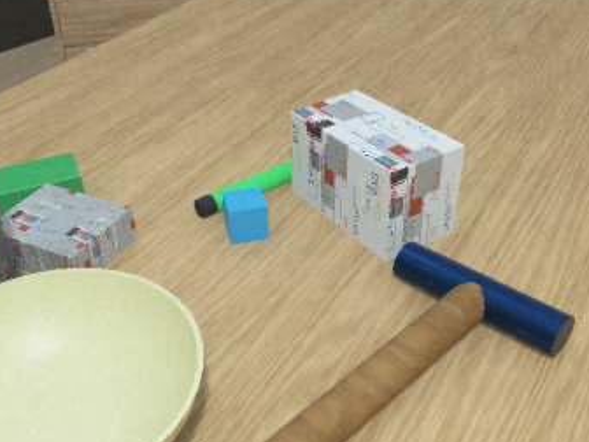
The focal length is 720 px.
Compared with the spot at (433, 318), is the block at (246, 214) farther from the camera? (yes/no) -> yes
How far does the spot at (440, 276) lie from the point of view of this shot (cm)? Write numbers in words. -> forty-six centimetres
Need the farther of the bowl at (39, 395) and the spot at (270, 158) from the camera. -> the spot at (270, 158)
